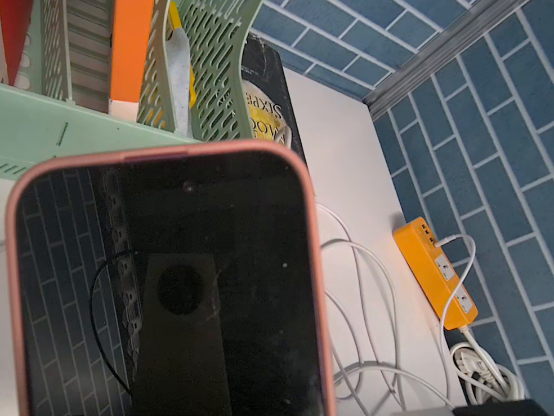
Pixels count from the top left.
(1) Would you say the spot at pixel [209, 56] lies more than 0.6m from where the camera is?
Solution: No.
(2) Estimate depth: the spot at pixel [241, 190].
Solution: Depth: 8.4cm.
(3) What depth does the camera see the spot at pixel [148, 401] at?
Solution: About 7.5cm from the camera.
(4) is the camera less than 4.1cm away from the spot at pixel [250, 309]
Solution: No.
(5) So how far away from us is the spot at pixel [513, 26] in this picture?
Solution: It's 67.7cm away.
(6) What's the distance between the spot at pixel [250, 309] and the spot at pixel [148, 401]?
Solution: Looks like 3.0cm.
